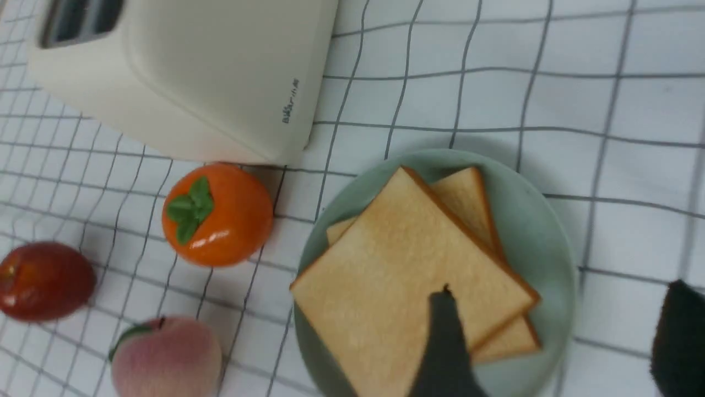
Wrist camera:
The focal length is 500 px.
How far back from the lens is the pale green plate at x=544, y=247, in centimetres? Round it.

29

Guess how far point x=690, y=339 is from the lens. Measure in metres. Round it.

0.09

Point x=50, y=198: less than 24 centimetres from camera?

No.

